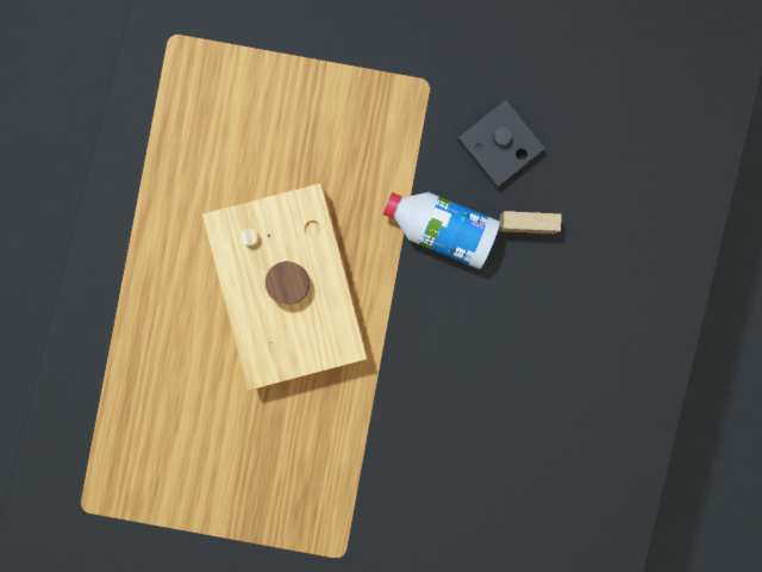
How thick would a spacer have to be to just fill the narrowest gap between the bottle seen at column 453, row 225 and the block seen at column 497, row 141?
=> approx. 4.2 cm
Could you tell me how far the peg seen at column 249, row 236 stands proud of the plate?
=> approx. 1.7 cm
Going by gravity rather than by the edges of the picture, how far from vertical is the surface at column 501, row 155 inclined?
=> approx. 90°
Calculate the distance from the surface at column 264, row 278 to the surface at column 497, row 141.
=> approx. 32.6 cm
